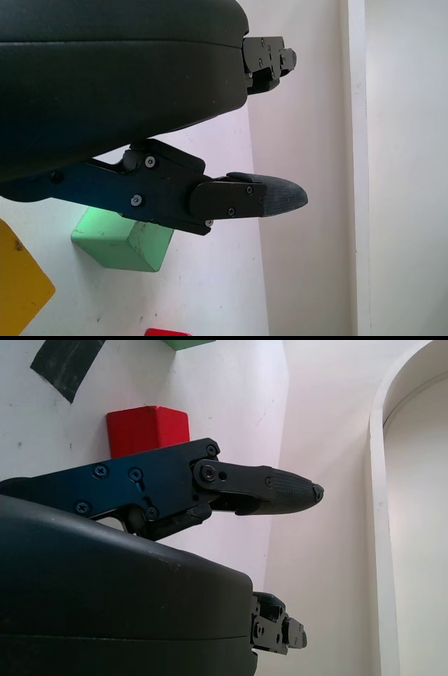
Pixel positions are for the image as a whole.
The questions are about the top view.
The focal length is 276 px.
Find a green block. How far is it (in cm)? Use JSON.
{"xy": [122, 242], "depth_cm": 15.7}
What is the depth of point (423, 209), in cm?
57.7
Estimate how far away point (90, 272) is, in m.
0.19
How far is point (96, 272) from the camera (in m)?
0.20
